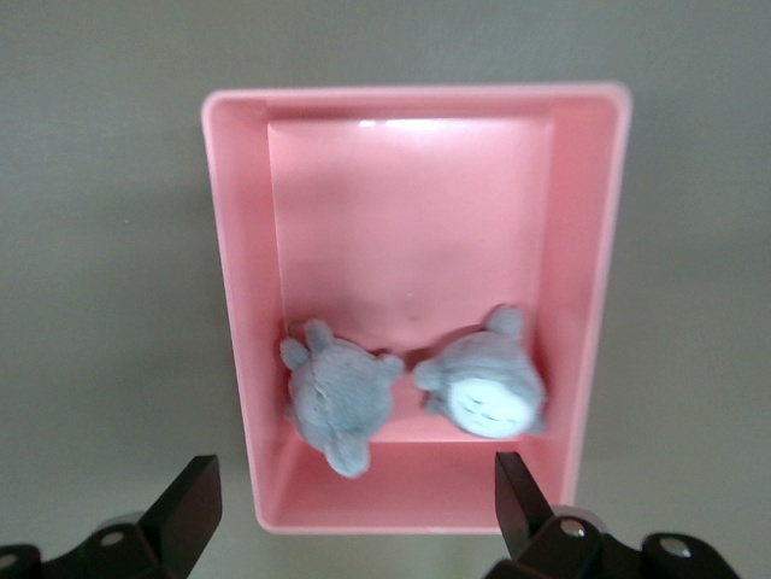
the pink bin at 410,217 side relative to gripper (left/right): right
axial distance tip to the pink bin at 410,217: 22.2 centimetres
